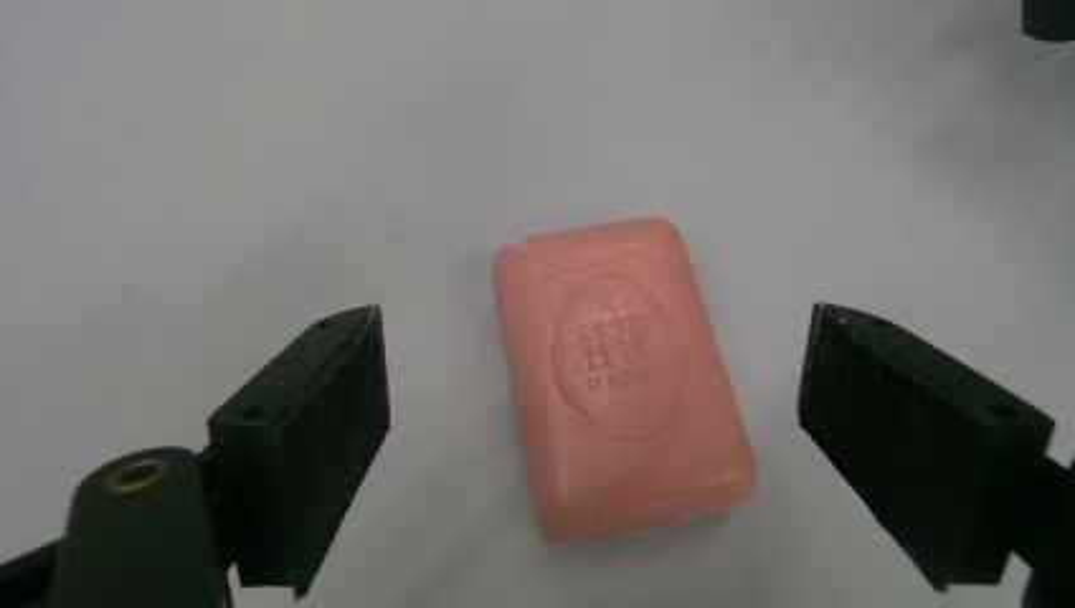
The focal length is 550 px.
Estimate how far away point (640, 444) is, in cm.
12.6
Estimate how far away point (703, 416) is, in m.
0.129
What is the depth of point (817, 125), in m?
0.194
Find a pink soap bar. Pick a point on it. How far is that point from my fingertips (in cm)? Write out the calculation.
Where the fingertips would meet: pixel (584, 340), depth ≈ 11.4 cm
Pink soap bar: pixel (640, 454), depth ≈ 12.5 cm
Forward = object depth - fingertip depth = 12.5 - 11.4 = 1.1 cm
Right of the fingertips ≈ 1.4 cm
Down from the fingertips ≈ 2.7 cm
Straight-line distance = √(forward² + right² + down²) = √(1.1² + 1.4² + 2.7²) = 3.2 cm
